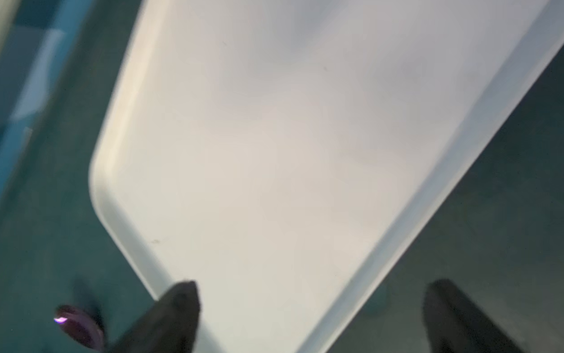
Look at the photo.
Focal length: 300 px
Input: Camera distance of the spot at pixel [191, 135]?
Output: I'd estimate 9 inches.
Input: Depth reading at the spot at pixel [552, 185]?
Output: About 5 inches from the camera.
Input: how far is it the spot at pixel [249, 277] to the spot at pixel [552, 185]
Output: ~7 inches
